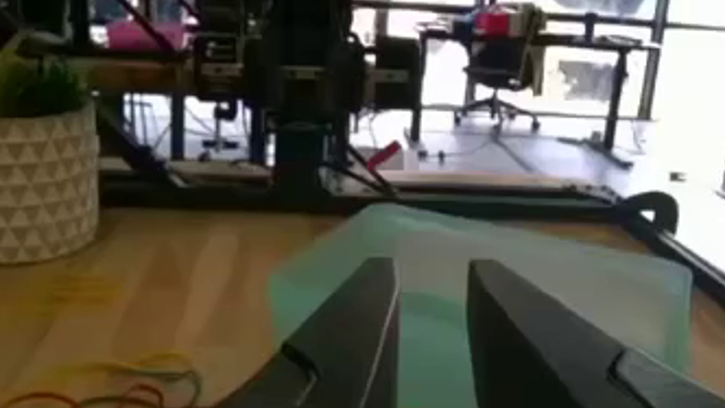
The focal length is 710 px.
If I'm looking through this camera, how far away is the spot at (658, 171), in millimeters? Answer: 4190
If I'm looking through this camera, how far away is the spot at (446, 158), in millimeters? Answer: 3965
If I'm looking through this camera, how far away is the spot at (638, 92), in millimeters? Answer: 4779
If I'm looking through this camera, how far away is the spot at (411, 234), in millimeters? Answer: 593
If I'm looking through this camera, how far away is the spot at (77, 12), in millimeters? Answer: 2428
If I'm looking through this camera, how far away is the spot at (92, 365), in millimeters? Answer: 460
